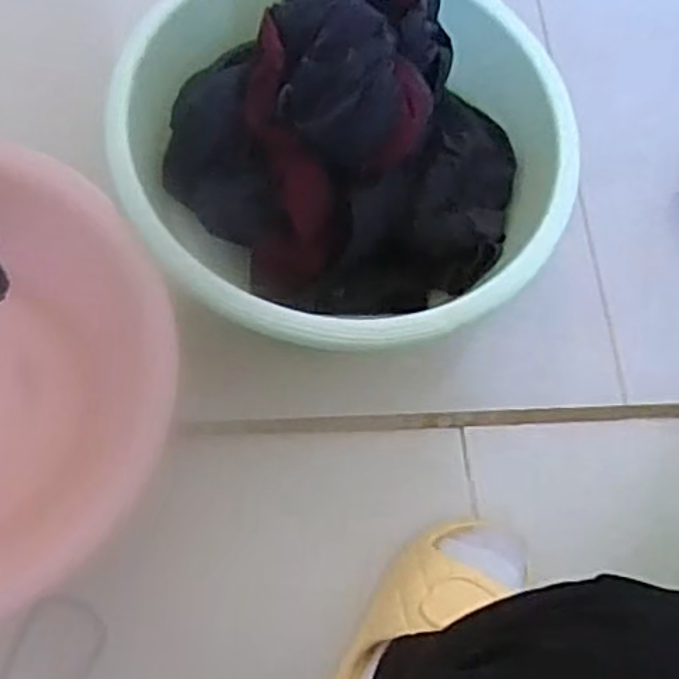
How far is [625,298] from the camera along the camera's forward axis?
77.2 cm

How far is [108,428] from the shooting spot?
0.616 m

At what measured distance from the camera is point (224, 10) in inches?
26.46

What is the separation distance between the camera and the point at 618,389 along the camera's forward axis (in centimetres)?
74.3

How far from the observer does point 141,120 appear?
63.9 centimetres

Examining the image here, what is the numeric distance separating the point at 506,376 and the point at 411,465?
0.114 m

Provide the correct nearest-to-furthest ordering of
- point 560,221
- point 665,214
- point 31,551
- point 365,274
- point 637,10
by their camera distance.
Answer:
point 31,551, point 560,221, point 365,274, point 665,214, point 637,10

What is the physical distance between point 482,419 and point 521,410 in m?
0.035

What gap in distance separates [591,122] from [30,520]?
63.2 cm

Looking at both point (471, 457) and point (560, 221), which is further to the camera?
point (471, 457)

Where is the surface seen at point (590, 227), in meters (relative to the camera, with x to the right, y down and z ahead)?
(0.229, -0.104, 0.795)

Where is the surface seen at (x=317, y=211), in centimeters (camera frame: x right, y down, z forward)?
(-1.7, -9.4, 61.0)

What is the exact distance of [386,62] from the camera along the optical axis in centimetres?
56.5

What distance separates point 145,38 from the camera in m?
0.631

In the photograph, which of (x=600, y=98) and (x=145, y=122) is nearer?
(x=145, y=122)

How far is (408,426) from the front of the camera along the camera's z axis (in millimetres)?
710

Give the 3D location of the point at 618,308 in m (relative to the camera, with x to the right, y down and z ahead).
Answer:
(0.245, -0.028, 0.769)

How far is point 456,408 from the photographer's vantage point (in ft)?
2.363

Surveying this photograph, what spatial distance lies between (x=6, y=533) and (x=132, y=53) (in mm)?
373

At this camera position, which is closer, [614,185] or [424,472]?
[424,472]

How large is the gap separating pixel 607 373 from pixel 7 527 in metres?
0.507

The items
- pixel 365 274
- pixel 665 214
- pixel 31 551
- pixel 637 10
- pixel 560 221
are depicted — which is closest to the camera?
pixel 31 551

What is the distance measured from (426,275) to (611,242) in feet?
0.629
